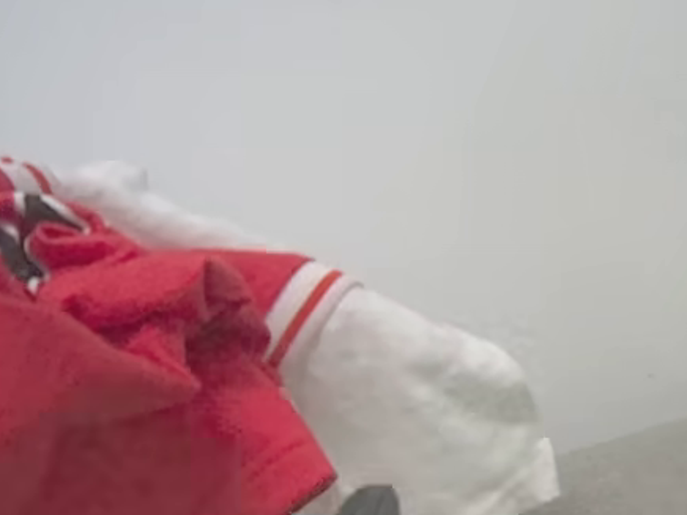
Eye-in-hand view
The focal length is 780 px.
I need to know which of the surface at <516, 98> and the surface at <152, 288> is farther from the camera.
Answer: The surface at <516, 98>
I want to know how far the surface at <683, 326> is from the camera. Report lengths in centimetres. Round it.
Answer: 51 cm
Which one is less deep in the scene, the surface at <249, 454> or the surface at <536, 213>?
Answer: The surface at <249, 454>
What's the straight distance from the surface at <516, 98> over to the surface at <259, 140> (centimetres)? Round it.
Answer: 16 cm
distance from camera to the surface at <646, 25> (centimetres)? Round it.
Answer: 48 cm
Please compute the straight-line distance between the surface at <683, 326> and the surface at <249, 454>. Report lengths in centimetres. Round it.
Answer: 39 cm
